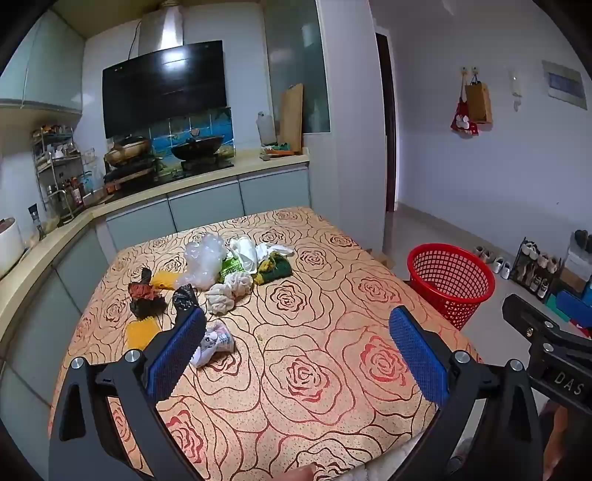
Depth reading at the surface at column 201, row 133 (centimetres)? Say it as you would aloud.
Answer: One hundred thirty-three centimetres.
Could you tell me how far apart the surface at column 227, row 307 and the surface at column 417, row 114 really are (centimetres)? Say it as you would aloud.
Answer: Two hundred thirty-two centimetres.
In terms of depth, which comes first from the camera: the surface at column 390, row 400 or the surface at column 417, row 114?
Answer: The surface at column 390, row 400.
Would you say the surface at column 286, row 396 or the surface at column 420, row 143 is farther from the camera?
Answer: The surface at column 420, row 143.
